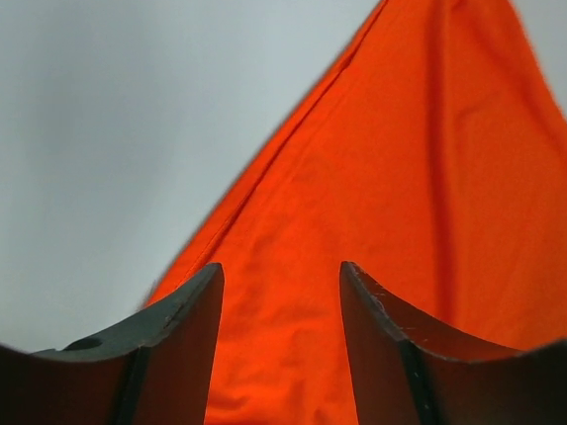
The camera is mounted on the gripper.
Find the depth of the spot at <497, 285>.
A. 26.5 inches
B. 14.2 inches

B. 14.2 inches

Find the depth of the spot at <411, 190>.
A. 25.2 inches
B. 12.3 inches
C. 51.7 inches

B. 12.3 inches

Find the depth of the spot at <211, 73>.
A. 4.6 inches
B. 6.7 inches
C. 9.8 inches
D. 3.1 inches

C. 9.8 inches

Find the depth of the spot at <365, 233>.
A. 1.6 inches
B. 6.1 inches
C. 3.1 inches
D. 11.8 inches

D. 11.8 inches

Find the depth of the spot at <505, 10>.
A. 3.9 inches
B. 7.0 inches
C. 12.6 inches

C. 12.6 inches

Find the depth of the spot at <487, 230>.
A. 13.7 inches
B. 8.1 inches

A. 13.7 inches

